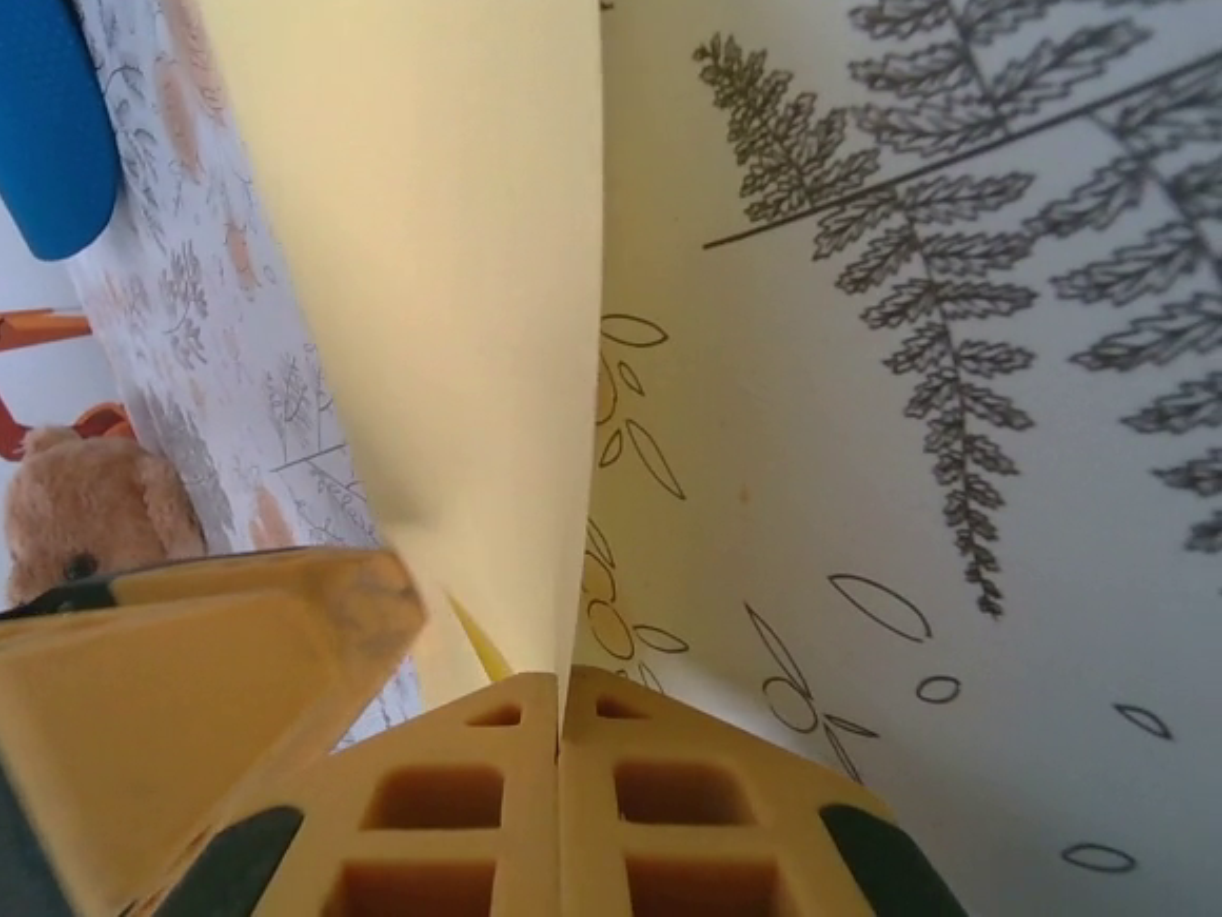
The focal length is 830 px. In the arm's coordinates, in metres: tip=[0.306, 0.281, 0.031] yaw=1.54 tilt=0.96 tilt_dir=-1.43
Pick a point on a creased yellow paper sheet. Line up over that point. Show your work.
Creased yellow paper sheet: pixel (409, 47)
Where the gripper would land: (672, 642)
Gap right in the picture ≈ -0.049 m
Gap up in the picture ≈ 0.062 m
Picture right, in the arm's axes = (cos(yaw), sin(yaw)) = (cos(1.54), sin(1.54)) = (0.031, 1.000)
Picture up, in the arm's axes = (-sin(yaw), cos(yaw)) = (-1.000, 0.031)
Move = gap right × picture right + gap up × picture up = -0.049 × (0.031, 1.000) + 0.062 × (-1.000, 0.031) = (-0.064, -0.047) m
Goal = tip + move = (0.306, 0.281) + (-0.064, -0.047) = (0.242, 0.234) m
Length of the move = √((-0.064)² + (-0.047)²) = 0.079 m
Already lined up (within 0.02 m)? 0.079 ≥ 0.02, so no
